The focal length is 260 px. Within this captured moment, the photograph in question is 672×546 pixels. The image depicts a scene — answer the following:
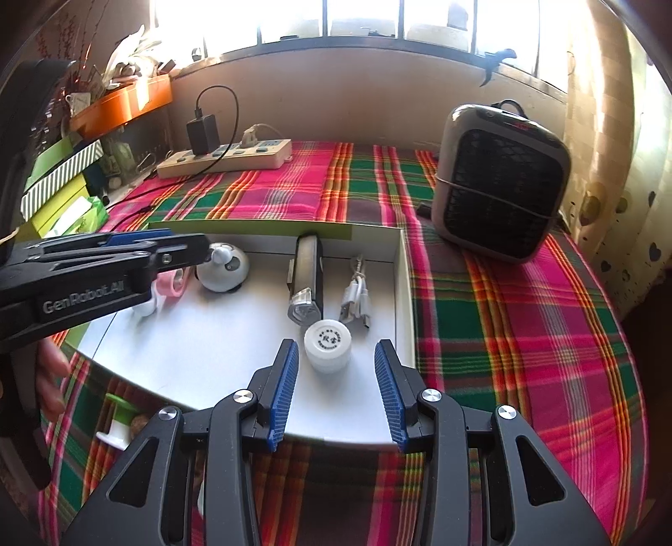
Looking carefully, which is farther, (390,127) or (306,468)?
(390,127)

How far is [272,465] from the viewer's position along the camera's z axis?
11.0 centimetres

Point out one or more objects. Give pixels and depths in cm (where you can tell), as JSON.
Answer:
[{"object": "coiled white cable", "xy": [357, 294]}, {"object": "black charger", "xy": [203, 135], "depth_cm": 34.1}, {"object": "small white jar", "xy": [328, 344], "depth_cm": 14.1}, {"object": "round panda-faced fan", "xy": [224, 266], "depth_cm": 18.5}]

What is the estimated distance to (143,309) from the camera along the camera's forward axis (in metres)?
0.164

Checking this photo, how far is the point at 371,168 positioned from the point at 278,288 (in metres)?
0.255

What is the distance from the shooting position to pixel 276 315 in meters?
0.176

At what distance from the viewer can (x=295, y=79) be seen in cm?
38.5

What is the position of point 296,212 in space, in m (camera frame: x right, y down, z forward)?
(-0.040, -0.074, 0.266)

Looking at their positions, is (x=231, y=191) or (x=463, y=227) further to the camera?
(x=231, y=191)

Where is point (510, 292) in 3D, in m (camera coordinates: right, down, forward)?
(0.155, 0.009, 0.189)

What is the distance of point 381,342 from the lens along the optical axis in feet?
0.371

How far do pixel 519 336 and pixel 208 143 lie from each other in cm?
49.0

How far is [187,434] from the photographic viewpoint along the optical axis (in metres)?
0.061

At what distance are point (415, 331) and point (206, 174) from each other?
1.276 feet

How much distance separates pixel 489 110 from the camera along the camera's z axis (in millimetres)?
140

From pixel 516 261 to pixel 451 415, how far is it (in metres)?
0.198

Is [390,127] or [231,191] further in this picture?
[390,127]

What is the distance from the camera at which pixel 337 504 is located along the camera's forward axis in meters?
0.096
